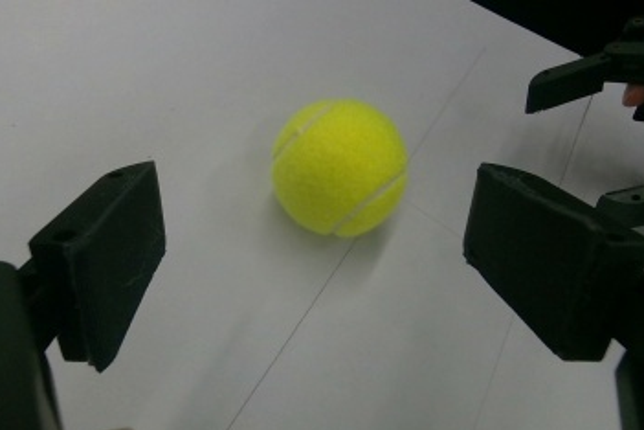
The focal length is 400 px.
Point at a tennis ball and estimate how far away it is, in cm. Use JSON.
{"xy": [340, 168], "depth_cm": 16.9}
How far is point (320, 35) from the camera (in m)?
0.305
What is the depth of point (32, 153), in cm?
20.9
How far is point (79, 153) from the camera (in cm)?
21.5
